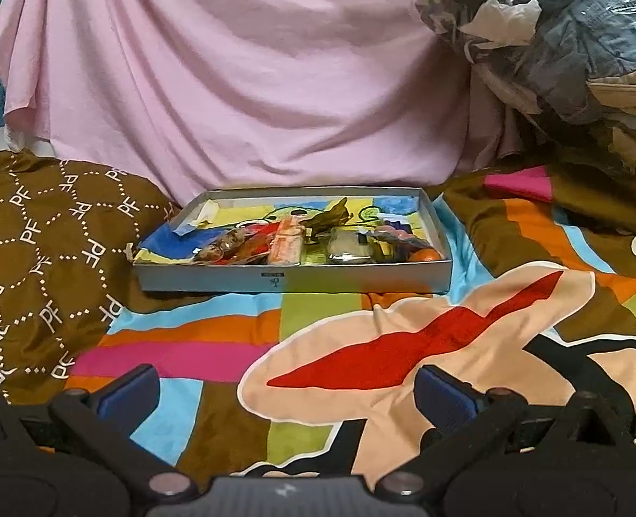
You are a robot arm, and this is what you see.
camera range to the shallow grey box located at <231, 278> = 410 mm
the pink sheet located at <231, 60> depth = 601 mm
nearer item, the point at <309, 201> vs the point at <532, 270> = The point at <532, 270>
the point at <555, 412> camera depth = 78 mm
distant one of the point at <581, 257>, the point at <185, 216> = The point at <185, 216>
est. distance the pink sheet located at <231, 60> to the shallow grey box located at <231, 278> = 405 mm
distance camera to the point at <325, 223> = 480 mm
